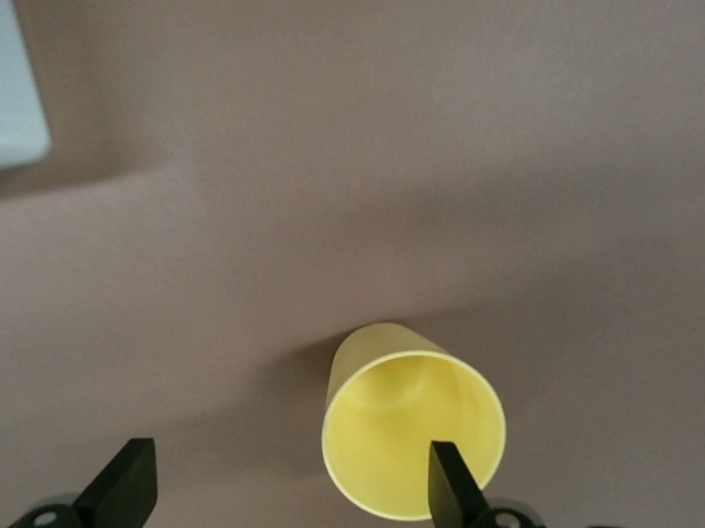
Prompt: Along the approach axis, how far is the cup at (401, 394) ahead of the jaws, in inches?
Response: 4.7 inches

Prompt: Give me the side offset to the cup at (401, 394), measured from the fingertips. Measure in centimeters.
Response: 5.6 centimeters right

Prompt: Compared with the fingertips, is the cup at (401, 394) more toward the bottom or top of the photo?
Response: top

